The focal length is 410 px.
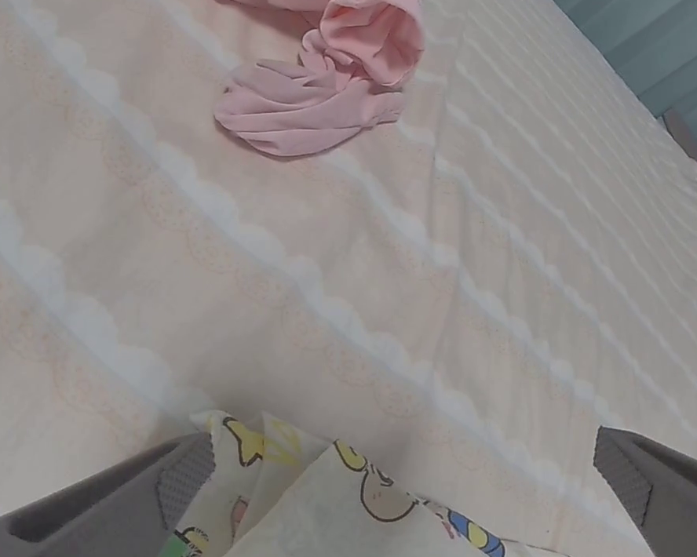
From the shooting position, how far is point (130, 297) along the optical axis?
156 mm

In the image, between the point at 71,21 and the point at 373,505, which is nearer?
the point at 373,505

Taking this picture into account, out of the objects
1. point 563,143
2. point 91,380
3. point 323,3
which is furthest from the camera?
point 563,143

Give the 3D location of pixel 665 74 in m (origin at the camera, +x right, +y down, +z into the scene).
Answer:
(1.094, -0.702, 1.039)

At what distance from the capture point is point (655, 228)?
528mm

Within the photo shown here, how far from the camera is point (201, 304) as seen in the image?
0.17 m

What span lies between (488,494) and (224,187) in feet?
0.70

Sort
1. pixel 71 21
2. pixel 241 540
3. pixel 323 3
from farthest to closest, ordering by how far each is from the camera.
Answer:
pixel 323 3 > pixel 71 21 > pixel 241 540

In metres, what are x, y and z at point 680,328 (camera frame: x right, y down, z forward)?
(0.440, 0.077, 0.437)

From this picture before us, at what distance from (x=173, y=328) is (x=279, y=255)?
0.06 metres

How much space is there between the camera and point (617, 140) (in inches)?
23.35

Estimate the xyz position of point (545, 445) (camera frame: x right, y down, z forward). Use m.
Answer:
(0.126, 0.112, 0.239)

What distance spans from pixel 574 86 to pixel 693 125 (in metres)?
1.15

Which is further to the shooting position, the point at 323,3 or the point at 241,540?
the point at 323,3

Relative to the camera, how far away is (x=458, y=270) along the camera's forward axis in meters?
0.25

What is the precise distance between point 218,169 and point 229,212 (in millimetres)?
25

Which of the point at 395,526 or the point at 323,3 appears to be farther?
the point at 323,3

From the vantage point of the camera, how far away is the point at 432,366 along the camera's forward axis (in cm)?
21.6

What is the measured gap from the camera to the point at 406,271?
231 mm

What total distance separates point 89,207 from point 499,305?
0.24 m

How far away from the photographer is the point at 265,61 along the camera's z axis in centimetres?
19.3

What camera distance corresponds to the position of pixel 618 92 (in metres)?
0.79

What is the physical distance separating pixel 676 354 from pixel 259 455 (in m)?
0.50
